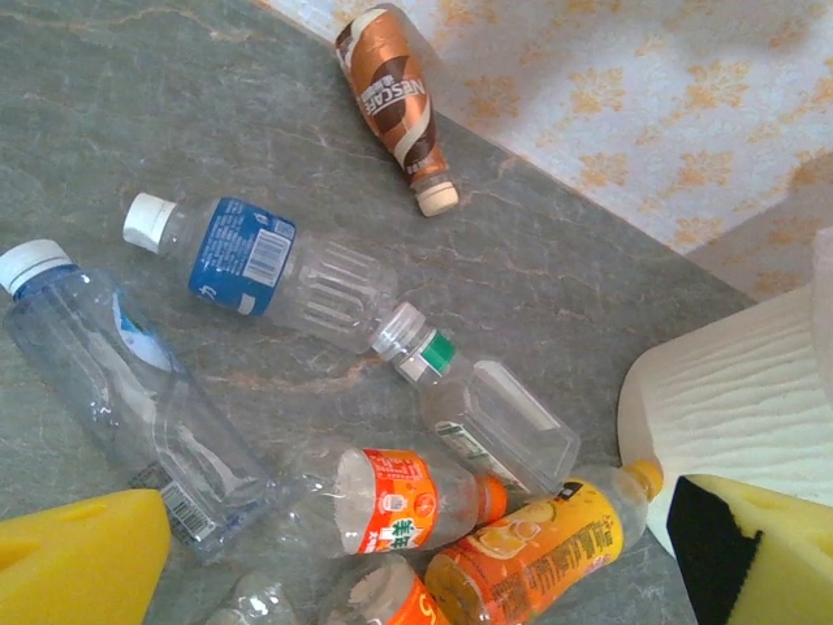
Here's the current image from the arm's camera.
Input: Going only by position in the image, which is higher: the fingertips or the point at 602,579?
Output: the fingertips
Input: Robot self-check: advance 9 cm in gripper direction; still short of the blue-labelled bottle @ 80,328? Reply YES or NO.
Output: YES
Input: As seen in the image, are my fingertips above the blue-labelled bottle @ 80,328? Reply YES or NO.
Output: NO
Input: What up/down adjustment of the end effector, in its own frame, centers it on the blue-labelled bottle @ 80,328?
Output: down 4.2 cm
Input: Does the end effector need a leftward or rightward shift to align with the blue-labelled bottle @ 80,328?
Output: left
